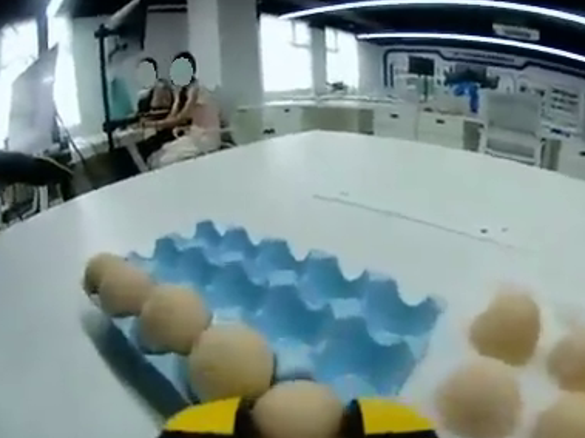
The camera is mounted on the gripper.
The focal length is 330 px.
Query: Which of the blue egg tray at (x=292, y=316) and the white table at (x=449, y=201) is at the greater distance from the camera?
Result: The white table.
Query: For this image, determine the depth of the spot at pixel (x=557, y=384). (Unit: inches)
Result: About 4.1 in.
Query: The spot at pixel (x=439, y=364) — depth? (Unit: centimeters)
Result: About 13.4 cm.
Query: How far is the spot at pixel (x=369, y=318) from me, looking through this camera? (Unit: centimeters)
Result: About 19.0 cm.
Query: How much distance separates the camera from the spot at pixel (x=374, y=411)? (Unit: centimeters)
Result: About 9.1 cm.
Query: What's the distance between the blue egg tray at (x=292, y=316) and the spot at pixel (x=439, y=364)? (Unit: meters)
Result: About 0.093 m.
